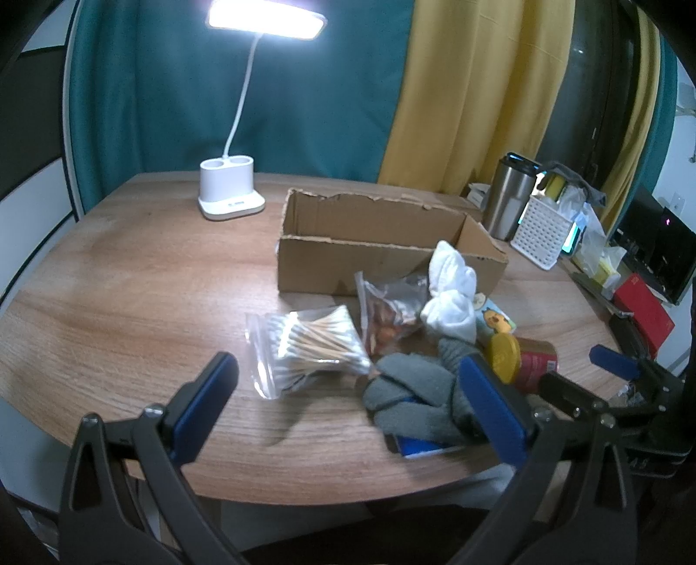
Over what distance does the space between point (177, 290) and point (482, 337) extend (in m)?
0.327

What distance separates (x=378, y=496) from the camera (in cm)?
13.3

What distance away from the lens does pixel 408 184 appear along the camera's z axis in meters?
0.604

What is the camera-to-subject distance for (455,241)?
383mm

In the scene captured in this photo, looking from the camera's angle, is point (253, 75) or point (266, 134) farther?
point (266, 134)

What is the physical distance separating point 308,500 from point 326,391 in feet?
0.289

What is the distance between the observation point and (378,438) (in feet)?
0.554

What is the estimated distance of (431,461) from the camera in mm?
157

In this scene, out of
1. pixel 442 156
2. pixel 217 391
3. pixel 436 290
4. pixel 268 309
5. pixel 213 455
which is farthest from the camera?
pixel 442 156

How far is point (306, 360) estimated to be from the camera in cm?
18.5

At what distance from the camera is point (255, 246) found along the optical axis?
0.324m

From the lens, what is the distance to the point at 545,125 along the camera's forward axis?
0.455 m

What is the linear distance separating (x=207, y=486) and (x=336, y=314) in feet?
0.558

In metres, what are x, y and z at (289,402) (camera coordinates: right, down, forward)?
(-0.042, 0.090, 0.181)

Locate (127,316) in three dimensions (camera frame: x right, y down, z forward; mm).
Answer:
(-219, 35, 199)

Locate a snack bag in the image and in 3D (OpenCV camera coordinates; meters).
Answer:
[391, 313], at (0.039, 0.027, 0.226)

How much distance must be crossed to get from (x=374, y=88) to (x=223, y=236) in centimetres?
41.0

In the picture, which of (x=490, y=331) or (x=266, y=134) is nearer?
(x=490, y=331)

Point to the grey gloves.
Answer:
(413,391)
